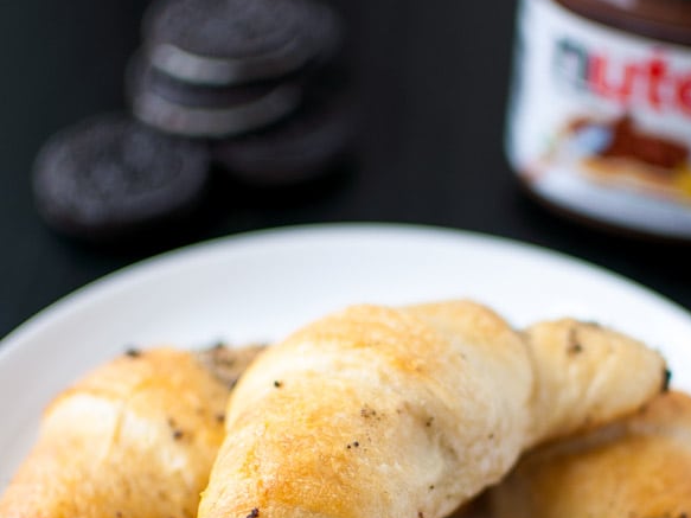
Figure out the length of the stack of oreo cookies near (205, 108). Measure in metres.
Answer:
That's around 0.085 metres.
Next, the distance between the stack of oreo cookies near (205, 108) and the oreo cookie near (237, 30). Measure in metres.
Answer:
It's about 0.022 metres.
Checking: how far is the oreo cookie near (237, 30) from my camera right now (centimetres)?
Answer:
The oreo cookie near (237, 30) sits about 50.1 centimetres away.
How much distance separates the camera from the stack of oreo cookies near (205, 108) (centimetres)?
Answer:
Around 49.5 centimetres.
